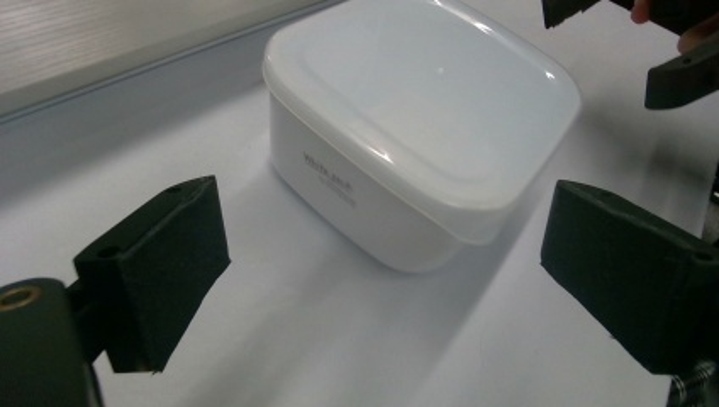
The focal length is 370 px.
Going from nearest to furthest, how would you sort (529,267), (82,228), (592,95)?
1. (82,228)
2. (529,267)
3. (592,95)

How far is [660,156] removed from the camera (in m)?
0.276

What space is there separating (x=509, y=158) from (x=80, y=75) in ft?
0.653

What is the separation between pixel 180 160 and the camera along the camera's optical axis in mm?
178

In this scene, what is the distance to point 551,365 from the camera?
0.159 m

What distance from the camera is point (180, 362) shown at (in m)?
0.130

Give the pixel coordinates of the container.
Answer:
(424, 128)

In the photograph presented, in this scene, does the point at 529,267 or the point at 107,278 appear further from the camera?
the point at 529,267

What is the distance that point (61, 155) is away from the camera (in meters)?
0.165

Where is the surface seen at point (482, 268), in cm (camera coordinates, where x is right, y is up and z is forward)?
(6.0, -3.2, 18.1)

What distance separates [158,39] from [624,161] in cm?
31.1

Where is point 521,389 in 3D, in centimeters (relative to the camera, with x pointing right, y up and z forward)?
(6.7, -7.6, 15.1)

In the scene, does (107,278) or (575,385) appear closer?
(107,278)

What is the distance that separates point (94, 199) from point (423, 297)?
150mm

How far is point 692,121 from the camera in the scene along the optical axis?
0.319m

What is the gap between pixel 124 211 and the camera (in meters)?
0.157

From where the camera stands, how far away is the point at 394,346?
0.150 metres

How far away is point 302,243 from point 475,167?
0.274ft
